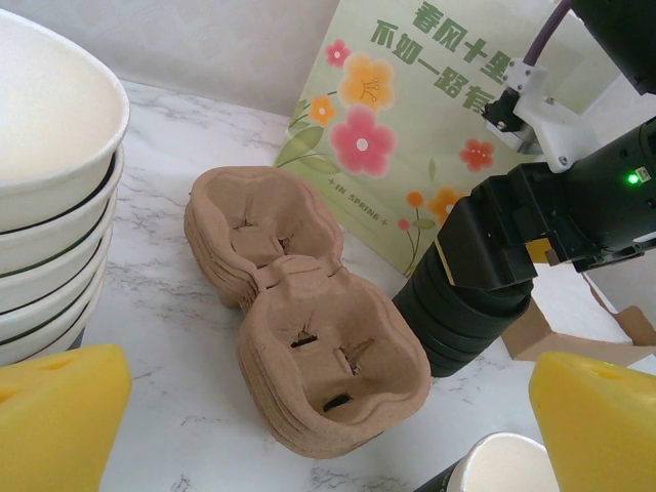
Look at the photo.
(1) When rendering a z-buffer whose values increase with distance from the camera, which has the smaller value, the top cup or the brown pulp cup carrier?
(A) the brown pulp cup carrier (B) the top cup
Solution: (B)
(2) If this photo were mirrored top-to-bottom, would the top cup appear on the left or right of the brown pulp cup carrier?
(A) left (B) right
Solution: (A)
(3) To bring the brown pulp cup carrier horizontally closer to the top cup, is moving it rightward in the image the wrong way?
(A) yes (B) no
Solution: (A)
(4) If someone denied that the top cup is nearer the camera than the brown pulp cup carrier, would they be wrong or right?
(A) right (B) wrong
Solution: (B)
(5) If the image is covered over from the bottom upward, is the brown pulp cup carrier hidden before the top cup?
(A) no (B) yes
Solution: (B)
